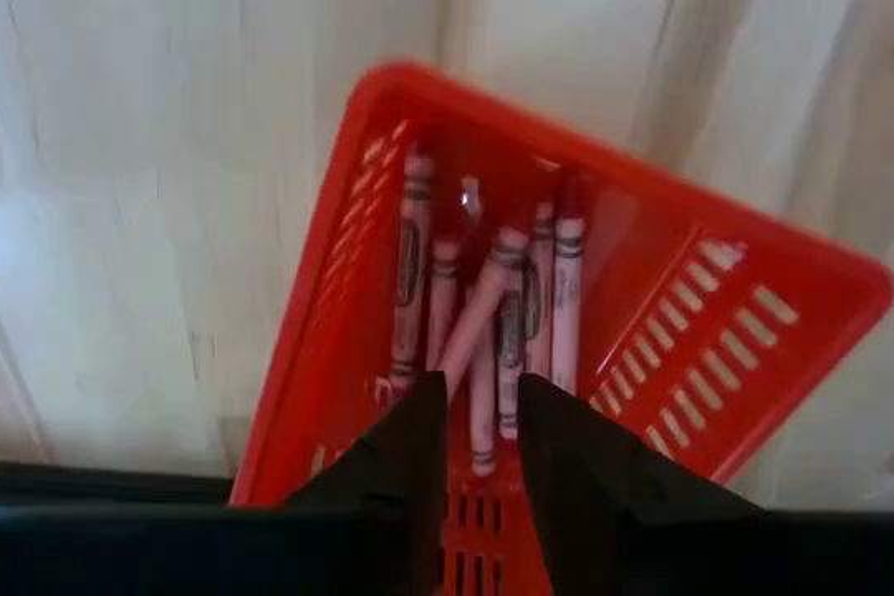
how much further forward from the jaw tips to the pink crayon @ (414, 240)
Answer: about 5.0 centimetres
What side-to-side motion aligns the claw with the pink crayon @ (414, 240)?
Answer: left 1.6 centimetres
